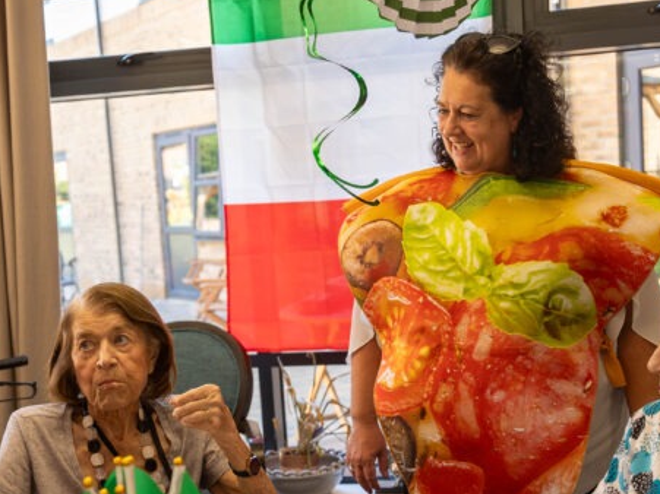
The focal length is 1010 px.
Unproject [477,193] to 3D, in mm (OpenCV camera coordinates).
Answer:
(306, -110, 2117)

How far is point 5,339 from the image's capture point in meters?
3.35

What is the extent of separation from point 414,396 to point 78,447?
683 mm

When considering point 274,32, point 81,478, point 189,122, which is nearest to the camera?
point 81,478

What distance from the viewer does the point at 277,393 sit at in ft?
11.7

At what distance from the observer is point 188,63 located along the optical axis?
12.0ft

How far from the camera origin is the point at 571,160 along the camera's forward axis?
2.14m

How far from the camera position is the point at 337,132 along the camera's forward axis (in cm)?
321

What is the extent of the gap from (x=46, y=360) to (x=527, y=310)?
1.94 m

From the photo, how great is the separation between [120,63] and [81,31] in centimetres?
23

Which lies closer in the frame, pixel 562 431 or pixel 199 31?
pixel 562 431

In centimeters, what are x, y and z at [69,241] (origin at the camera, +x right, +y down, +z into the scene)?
(-104, -2, 400)

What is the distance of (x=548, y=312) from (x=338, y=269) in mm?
1325

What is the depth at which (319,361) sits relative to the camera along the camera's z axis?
336 cm

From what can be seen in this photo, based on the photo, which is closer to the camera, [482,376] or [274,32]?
[482,376]

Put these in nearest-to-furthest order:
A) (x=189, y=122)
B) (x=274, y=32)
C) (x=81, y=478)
(x=81, y=478) < (x=274, y=32) < (x=189, y=122)

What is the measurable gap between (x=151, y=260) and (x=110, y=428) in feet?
6.95

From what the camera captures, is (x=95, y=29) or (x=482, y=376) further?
(x=95, y=29)

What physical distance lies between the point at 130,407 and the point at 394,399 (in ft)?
1.77

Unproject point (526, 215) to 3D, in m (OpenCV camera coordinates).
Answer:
(0.40, -0.06, 2.07)

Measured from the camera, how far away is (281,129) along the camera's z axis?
128 inches

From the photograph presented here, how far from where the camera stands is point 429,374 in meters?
2.08

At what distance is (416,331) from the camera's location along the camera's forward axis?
6.93 ft
